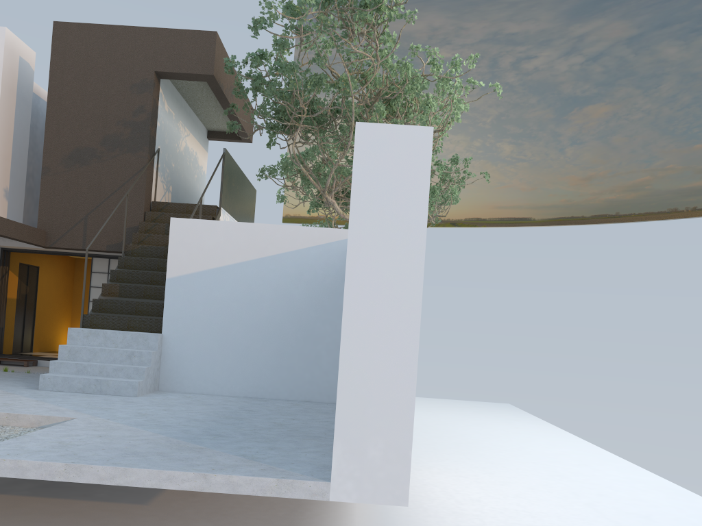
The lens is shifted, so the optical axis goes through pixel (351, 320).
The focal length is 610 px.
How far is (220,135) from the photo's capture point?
13500 millimetres

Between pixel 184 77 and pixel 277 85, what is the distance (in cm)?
236

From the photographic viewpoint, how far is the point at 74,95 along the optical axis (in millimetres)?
10037

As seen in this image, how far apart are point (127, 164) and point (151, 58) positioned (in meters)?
1.80

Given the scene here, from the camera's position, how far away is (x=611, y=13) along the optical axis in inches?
737

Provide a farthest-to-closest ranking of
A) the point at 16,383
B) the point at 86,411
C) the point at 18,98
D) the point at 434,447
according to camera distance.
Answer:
the point at 18,98 > the point at 434,447 > the point at 16,383 > the point at 86,411

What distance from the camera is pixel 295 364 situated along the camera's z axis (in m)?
7.77

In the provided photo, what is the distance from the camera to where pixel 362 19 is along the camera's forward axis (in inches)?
292

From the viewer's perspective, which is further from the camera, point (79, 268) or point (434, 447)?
point (79, 268)

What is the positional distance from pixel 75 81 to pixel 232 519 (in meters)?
8.25

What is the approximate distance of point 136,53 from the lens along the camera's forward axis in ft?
32.9

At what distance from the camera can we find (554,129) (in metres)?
19.5

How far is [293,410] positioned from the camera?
681 cm

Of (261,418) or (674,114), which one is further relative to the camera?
(674,114)

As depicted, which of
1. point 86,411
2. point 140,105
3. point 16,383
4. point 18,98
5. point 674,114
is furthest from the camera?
point 674,114

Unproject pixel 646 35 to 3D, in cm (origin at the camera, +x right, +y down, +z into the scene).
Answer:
(881, -849, 1806)

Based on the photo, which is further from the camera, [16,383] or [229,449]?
[16,383]

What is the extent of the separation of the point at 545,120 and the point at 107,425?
60.3ft

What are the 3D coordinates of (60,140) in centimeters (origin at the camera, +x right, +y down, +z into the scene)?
(-481, -299, 1003)

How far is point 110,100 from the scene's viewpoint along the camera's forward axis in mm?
10027

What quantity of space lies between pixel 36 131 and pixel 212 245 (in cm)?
788

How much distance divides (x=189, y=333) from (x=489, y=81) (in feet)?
54.9

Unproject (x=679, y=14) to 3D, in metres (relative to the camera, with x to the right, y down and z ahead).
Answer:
(9.48, -8.83, 17.45)
